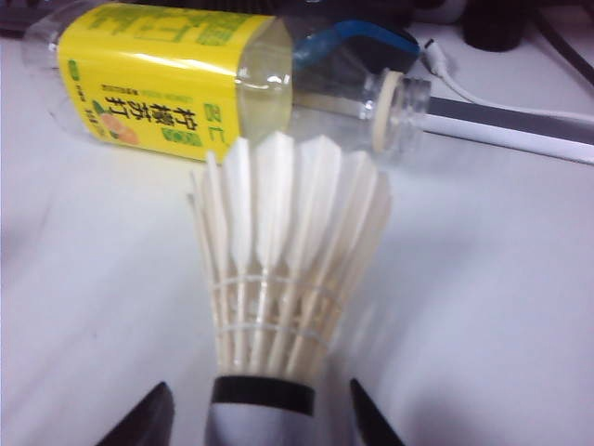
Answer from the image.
Tell me which way, left or right, the TCP should go for the yellow-labelled bottle at (167, 79). Use a full sentence. Answer: Compared with the jaws, the yellow-labelled bottle at (167, 79) is off to the left.
Tell me the distance between the camera and the yellow-labelled bottle at (167, 79). No need to be exact. Use a full sentence. Answer: The yellow-labelled bottle at (167, 79) has a depth from the camera of 164 millimeters.
